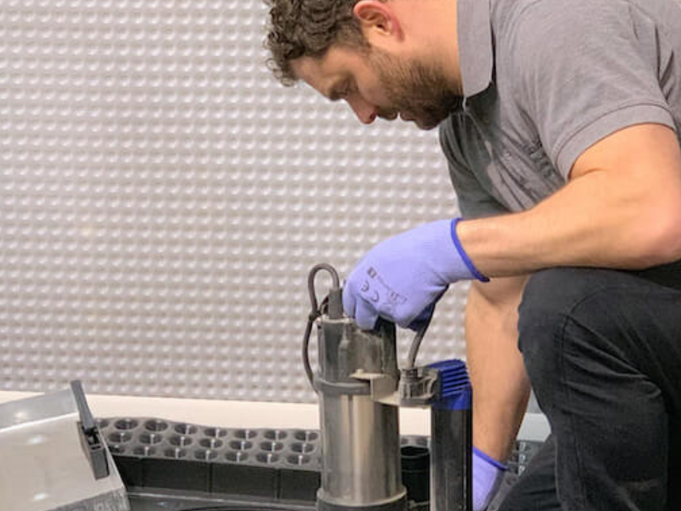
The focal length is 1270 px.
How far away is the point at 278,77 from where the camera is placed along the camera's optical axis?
62.9 inches

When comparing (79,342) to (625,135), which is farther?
(79,342)

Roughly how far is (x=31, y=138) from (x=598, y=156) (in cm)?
130

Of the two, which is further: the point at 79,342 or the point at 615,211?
the point at 79,342

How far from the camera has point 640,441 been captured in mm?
1321

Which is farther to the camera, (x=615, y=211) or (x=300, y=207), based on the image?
(x=300, y=207)

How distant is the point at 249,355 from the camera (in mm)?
2351

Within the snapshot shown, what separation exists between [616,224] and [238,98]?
1096 millimetres

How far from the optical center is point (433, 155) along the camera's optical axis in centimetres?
222

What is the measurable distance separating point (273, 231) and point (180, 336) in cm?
27

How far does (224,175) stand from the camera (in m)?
2.27

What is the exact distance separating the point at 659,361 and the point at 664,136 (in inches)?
9.3

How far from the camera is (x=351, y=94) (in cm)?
155

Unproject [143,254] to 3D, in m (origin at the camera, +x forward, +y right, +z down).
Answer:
(2.32, -0.36, 0.00)

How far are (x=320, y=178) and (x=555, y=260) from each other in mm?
955

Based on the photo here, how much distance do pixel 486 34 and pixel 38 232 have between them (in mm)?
1173

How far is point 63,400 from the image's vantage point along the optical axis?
1988 mm

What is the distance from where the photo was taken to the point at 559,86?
131 centimetres

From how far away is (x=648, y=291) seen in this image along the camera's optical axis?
4.41 feet

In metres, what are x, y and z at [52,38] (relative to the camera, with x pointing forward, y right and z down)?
(2.23, -0.50, -0.38)

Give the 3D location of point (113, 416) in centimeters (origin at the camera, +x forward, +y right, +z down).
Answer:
(232, -41, 29)

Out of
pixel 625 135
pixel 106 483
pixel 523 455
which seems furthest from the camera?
pixel 523 455

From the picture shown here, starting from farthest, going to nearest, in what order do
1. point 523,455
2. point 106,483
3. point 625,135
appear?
point 523,455, point 106,483, point 625,135
